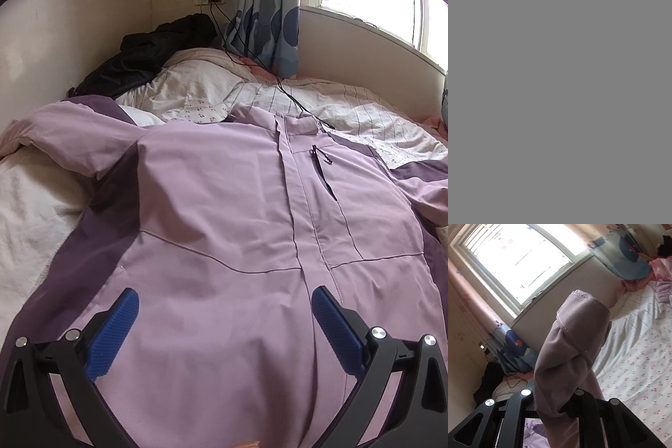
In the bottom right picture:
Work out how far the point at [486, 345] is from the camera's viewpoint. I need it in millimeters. About 844 mm
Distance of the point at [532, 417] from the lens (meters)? About 0.063 m
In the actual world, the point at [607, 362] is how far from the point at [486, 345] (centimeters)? About 90.2 cm
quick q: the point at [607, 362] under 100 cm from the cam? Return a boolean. True
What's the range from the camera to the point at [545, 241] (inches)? About 31.8 in
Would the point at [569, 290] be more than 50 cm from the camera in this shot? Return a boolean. True
